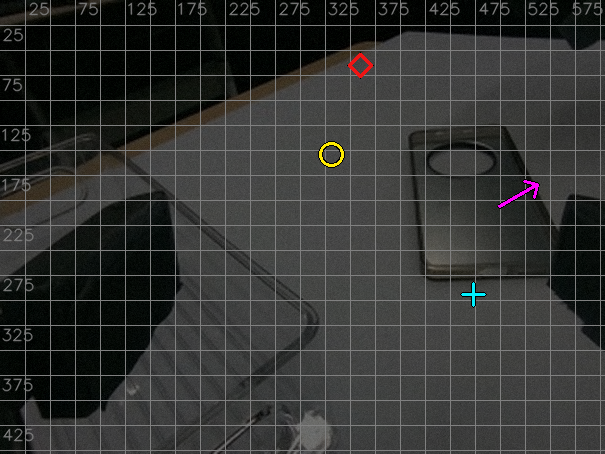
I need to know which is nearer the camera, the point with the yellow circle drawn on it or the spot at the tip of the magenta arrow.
The spot at the tip of the magenta arrow.
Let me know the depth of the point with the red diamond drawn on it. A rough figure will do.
~567 mm.
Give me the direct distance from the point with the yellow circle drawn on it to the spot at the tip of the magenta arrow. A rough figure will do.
~170 mm.
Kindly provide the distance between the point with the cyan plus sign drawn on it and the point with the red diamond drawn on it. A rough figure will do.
~441 mm.
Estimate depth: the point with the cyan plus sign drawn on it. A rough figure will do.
~212 mm.
